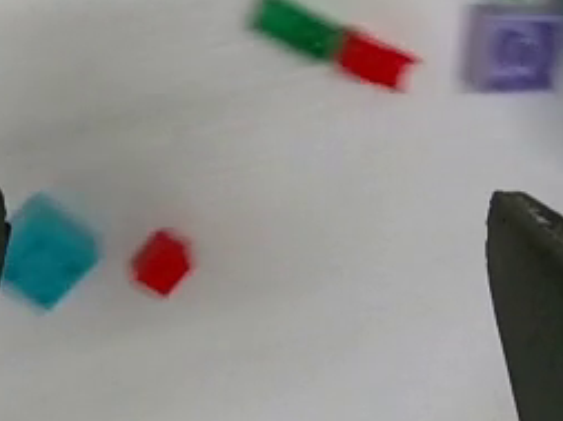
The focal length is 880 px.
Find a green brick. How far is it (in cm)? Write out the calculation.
Position in the image: (281, 18)
Edge pixels: (257, 7), (339, 48)
Size in pixels = √((339 - 257)² + (48 - 7)²) = 92 px
Actual size ≈ 3.4 cm
Distance from the camera = focal length × actual size / size in pixels = 880 × 3.4 / 92 = 32.5 cm
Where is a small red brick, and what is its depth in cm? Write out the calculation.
Position in the image: (163, 259)
Edge pixels: (143, 286), (181, 239)
Size in pixels = √((181 - 143)² + (286 - 239)²) = 60 px
Actual size ≈ 2.4 cm
Distance from the camera = focal length × actual size / size in pixels = 880 × 2.4 / 60 = 35.2 cm
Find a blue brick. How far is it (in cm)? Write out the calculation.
Position in the image: (54, 252)
Edge pixels: (15, 289), (71, 217)
Size in pixels = √((71 - 15)² + (289 - 217)²) = 91 px
Actual size ≈ 3.4 cm
Distance from the camera = focal length × actual size / size in pixels = 880 × 3.4 / 91 = 32.9 cm
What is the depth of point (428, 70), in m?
0.358
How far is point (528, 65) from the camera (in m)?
0.343
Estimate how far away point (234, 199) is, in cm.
35.8
